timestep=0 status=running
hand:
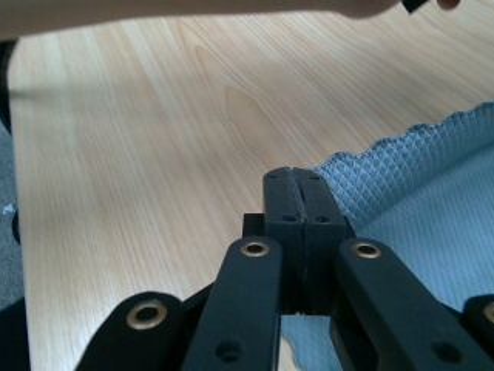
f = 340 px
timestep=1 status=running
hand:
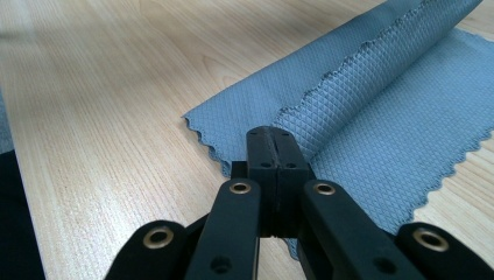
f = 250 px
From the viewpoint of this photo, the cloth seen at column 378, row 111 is 16.7 centimeters away.
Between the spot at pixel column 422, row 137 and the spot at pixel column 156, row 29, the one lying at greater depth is the spot at pixel column 156, row 29.
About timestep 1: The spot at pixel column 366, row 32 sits 20.9 centimeters from the camera.
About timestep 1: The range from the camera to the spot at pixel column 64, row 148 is 15.5 centimeters.
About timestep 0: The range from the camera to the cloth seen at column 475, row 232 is 16.2 centimeters.
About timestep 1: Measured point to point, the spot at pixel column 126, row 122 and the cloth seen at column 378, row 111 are 16.6 centimeters apart.
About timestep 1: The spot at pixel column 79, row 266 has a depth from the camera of 11.6 centimeters.
